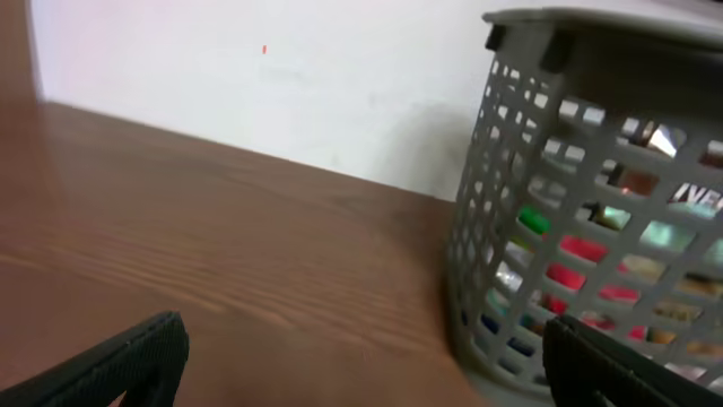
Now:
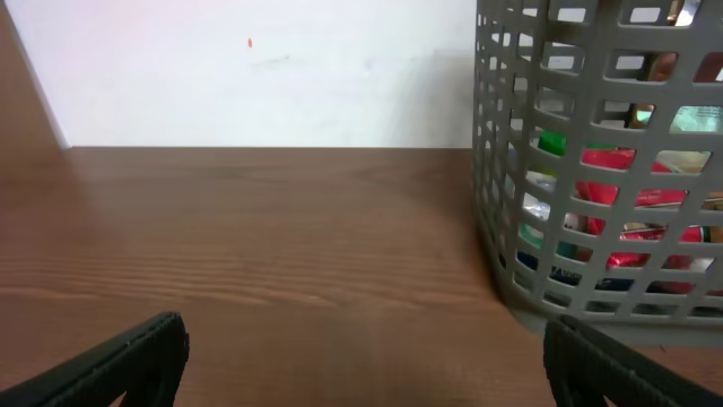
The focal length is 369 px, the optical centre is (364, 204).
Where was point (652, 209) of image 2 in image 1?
[610, 303]
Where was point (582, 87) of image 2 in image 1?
[574, 182]
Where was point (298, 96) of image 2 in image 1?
[298, 112]
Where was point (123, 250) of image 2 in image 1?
[84, 223]
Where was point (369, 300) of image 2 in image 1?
[329, 329]
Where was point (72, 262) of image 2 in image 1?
[24, 224]
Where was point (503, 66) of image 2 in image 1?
[504, 140]
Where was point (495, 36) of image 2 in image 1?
[502, 111]
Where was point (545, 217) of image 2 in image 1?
[513, 287]
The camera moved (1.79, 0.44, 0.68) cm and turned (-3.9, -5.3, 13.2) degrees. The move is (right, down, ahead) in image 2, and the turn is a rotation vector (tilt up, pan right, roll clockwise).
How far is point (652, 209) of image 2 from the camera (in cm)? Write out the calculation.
Match in image 1: (610, 303)
Lens distortion: small
Without the rotation = (610, 303) rotated by (3.9, 5.3, -13.2) degrees = (674, 217)
Disparity in x = 674 − 652 = 22 px
Pixels from centre = 674 − 364 = 310 px
Depth = (focal length × move right − pixels from centre × move ahead) / disparity = (369 × 1.79 − 310 × 0.68) / 22 = (660.51 − 210.8) / 22 = 449.71 / 22 = 20.4 cm
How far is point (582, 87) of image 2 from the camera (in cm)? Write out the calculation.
Match in image 1: (574, 182)
Lens distortion: small
Without the rotation = (574, 182) rotated by (3.9, 5.3, -13.2) degrees = (610, 100)
Disparity in x = 610 − 582 = 28 px
Pixels from centre = 610 − 364 = 246 px
Depth = (focal length × move right − pixels from centre × move ahead) / disparity = (369 × 1.79 − 246 × 0.68) / 28 = (660.51 − 167.28) / 28 = 493.23 / 28 = 17.6 cm
